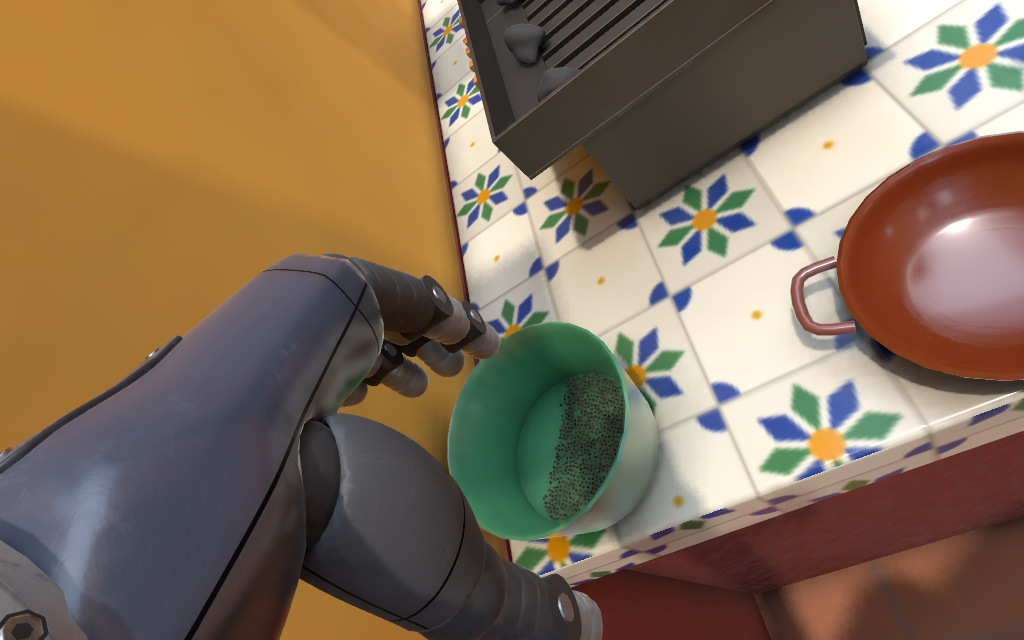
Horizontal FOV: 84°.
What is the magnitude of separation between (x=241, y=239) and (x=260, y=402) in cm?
38.8

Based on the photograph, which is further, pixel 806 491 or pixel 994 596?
pixel 994 596

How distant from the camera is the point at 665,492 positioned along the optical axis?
43.3cm

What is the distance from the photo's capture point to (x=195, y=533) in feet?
0.228

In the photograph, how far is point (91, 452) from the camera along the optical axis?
7.0cm

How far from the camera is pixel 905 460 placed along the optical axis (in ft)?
1.268

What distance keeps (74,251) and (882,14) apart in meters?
0.624

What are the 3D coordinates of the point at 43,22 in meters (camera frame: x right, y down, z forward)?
(-0.315, -0.200, 0.383)

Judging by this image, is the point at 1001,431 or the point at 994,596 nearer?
the point at 1001,431

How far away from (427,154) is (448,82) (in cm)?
19.1

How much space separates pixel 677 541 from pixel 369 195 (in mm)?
452

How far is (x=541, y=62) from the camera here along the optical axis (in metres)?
0.509

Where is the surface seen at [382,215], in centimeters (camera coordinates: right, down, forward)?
(-14.0, -11.3, 61.5)

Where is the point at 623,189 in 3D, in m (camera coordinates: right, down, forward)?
(0.105, -0.123, 0.535)

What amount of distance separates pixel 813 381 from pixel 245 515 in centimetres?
40.9

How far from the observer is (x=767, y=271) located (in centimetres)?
45.4

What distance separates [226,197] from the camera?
44.0cm

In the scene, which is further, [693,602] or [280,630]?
[693,602]

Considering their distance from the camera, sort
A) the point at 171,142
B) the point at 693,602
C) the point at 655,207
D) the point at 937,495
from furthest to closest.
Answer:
1. the point at 693,602
2. the point at 937,495
3. the point at 655,207
4. the point at 171,142

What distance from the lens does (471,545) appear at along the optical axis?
11.1 centimetres

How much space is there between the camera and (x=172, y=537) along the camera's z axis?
6.7 cm

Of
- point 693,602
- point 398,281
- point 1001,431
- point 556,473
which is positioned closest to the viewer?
point 398,281

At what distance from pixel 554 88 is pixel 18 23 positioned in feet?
1.169
